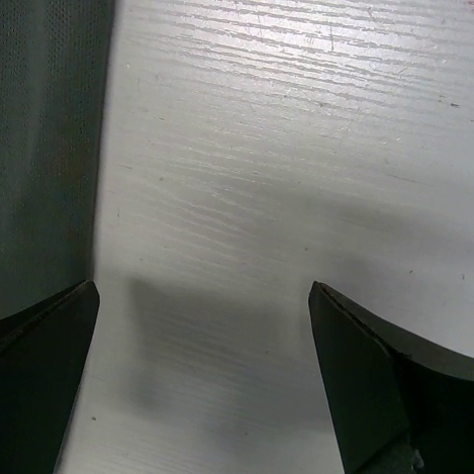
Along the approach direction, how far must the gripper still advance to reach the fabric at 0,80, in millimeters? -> roughly 71 mm
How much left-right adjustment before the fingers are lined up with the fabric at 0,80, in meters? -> left: 0.083 m
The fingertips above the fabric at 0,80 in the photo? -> no
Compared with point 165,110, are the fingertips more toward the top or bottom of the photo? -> bottom
